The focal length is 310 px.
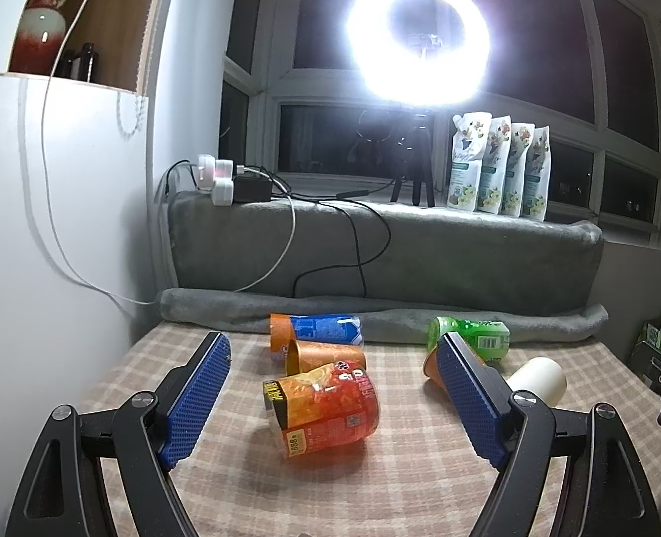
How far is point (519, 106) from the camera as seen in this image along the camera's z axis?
1033mm

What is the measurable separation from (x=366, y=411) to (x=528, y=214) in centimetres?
62.7

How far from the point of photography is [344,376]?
0.279 meters

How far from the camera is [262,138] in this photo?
113.4 centimetres

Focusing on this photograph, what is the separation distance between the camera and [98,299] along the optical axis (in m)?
0.383

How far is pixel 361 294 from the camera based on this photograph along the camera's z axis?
514 mm

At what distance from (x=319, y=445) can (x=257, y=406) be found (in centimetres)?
11.2

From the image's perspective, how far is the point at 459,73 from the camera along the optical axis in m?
0.473

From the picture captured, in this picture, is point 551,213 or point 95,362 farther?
point 551,213

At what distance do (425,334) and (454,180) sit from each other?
37.4 cm

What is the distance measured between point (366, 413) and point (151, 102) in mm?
582

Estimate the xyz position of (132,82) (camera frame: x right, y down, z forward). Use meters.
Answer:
(-0.353, -0.323, 0.397)

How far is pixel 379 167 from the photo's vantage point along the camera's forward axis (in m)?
1.241

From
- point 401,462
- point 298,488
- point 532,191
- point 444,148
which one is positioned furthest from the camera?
point 444,148

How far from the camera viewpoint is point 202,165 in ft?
1.464

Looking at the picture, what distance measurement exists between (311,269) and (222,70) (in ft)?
2.010

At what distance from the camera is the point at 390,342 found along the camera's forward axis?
48.1 centimetres

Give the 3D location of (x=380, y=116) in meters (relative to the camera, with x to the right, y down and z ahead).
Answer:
(0.204, -0.615, 1.154)

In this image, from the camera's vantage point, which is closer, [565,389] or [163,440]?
[163,440]

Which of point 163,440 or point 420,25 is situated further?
point 420,25

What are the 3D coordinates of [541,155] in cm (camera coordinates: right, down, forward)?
(49.3, -25.6, 57.0)

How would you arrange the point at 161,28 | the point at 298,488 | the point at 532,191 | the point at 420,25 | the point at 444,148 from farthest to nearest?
the point at 444,148
the point at 532,191
the point at 420,25
the point at 161,28
the point at 298,488

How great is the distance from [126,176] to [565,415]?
1.898 feet
